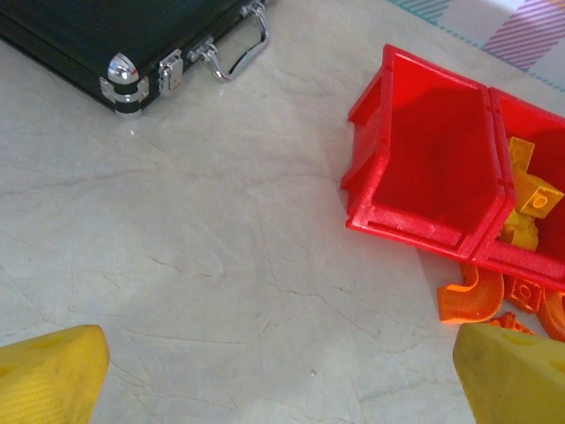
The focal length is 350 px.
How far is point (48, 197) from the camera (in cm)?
26.3
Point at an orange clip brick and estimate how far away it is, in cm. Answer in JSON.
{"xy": [471, 302], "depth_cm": 31.6}
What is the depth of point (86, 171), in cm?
28.0
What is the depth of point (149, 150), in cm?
30.3
